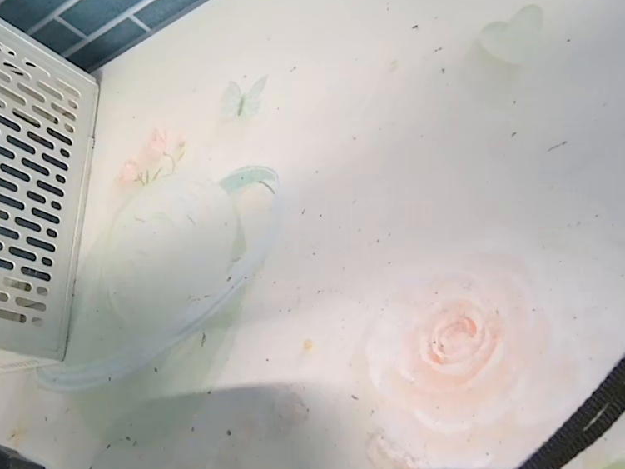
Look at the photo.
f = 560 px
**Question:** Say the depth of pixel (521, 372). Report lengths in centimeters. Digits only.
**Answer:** 26.4

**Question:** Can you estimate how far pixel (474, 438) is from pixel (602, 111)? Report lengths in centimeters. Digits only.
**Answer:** 15.8

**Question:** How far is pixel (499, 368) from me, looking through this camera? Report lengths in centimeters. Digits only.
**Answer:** 26.9

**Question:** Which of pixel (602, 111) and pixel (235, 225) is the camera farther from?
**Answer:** pixel (235, 225)

